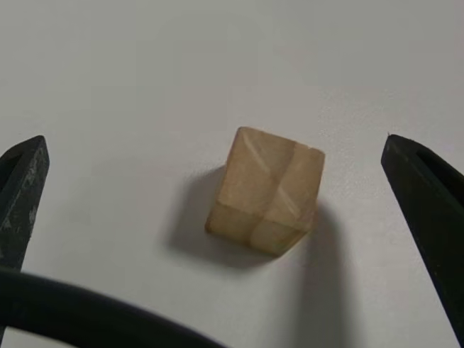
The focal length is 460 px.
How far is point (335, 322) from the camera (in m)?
0.134
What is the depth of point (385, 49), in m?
0.180
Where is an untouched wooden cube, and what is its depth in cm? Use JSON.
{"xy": [264, 208], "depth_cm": 11.9}
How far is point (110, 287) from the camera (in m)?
0.135
